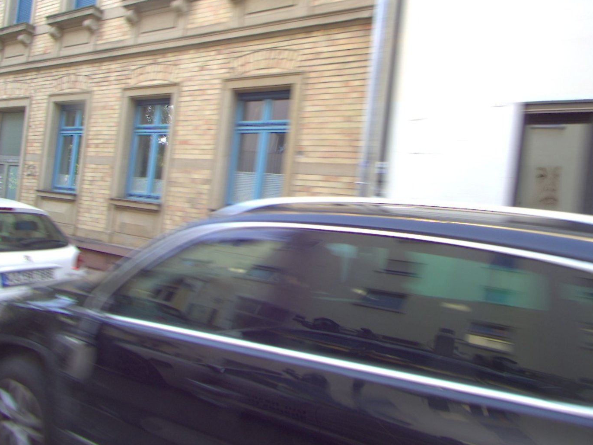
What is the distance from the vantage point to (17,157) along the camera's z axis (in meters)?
9.61

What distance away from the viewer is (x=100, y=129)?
7.93 meters

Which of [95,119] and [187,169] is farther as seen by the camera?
[95,119]

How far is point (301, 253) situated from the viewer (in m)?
1.72

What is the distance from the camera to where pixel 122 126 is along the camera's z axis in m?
7.66

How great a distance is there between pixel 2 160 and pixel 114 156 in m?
4.50

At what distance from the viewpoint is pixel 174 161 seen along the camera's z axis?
274 inches

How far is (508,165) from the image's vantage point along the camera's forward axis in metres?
4.71

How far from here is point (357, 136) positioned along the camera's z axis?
18.1ft

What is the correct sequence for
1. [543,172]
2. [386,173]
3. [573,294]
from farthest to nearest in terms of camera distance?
[543,172], [386,173], [573,294]

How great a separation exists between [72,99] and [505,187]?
796 centimetres

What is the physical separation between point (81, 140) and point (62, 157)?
2.32ft

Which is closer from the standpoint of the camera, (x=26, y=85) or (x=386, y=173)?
(x=386, y=173)

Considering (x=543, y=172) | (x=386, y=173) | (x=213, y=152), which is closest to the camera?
(x=386, y=173)

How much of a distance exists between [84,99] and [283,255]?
26.9ft

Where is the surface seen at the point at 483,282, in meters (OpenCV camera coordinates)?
(0.58, 0.18, 1.36)

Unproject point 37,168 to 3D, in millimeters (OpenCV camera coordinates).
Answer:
(-5524, -1121, 8845)

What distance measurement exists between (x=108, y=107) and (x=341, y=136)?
4.82m

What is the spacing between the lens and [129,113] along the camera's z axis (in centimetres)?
771

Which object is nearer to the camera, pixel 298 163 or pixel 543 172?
pixel 298 163

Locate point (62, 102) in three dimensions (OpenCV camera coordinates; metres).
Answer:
(-4.83, -2.37, 8.60)

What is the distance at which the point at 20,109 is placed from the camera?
31.0 feet

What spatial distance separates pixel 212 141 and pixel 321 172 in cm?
199
